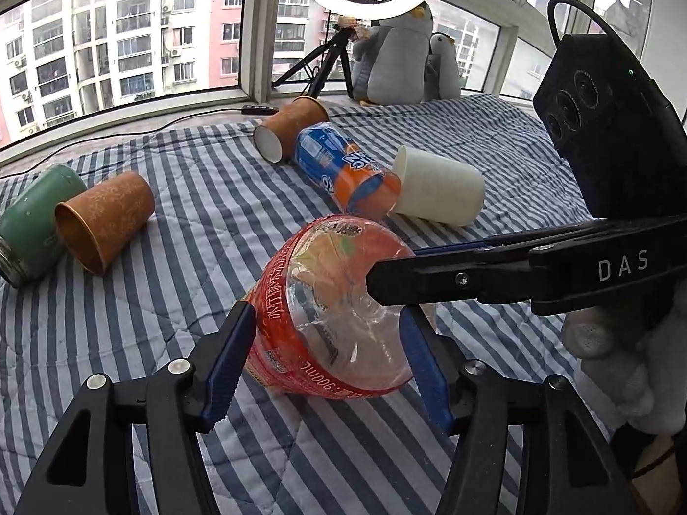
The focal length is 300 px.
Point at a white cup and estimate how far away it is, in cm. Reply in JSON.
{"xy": [439, 189], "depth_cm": 28.8}
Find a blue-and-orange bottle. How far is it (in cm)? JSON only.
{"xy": [346, 172], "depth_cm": 27.5}
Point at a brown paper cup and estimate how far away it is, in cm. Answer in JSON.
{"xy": [104, 221], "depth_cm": 19.0}
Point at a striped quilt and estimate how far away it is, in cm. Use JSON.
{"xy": [179, 187], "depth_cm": 30.9}
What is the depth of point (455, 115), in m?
0.623
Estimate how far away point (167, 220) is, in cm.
26.8
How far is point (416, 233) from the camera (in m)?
0.305
